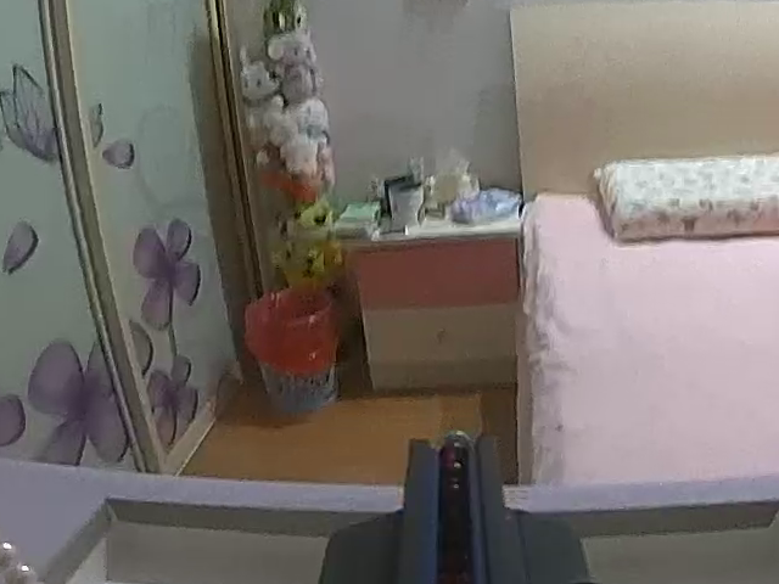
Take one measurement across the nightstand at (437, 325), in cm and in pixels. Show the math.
Actual size ≈ 46.3 cm
Edge pixels: (431, 218), (441, 385)
Apparent size = √((441 - 431)² + (385 - 218)²) = 167 px
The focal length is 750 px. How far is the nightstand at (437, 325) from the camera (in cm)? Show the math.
Distance = focal length · actual size / apparent size = 750 · 46.3 / 167 = 207.9 cm
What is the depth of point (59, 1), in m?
1.301
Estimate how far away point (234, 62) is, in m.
2.107
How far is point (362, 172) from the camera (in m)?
2.241
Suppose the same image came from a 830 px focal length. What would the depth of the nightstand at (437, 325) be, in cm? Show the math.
Distance = focal length · actual size / apparent size = 830 · 46.3 / 167 = 230.1 cm
